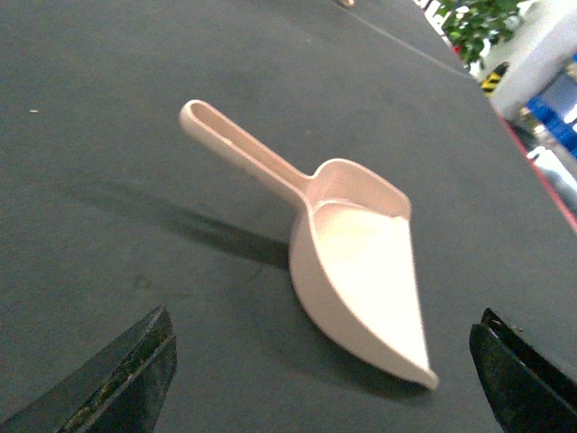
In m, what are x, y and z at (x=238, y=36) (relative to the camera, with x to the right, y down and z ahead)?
(-0.118, -0.371, 0.709)

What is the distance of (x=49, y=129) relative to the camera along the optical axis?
13.30 inches

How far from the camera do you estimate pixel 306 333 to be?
0.992 feet

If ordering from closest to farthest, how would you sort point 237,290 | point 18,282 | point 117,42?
point 18,282 → point 237,290 → point 117,42

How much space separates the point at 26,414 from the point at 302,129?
1.702 feet

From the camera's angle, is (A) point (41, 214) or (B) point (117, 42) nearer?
(A) point (41, 214)

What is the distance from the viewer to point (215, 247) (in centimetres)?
32.7

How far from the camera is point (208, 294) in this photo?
0.962 ft

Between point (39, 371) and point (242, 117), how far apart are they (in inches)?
14.71

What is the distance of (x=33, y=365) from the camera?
0.720ft

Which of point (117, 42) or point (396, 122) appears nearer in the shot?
point (117, 42)

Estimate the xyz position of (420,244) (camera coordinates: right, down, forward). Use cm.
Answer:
(15.2, 2.5, 45.3)

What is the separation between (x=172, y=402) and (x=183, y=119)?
0.198 m

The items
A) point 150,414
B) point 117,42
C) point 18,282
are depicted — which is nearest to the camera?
point 150,414

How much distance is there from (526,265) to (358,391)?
1.270 ft

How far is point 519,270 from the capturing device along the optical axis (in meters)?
0.516

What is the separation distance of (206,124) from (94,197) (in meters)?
0.121

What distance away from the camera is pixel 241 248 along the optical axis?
337mm

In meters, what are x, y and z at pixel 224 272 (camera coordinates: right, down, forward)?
(-0.063, 0.041, 0.312)

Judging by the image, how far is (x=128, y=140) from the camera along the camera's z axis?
37.3 centimetres

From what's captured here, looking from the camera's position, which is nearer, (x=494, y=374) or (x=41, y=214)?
(x=494, y=374)

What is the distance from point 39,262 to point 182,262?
0.100m

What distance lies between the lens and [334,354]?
0.300 m
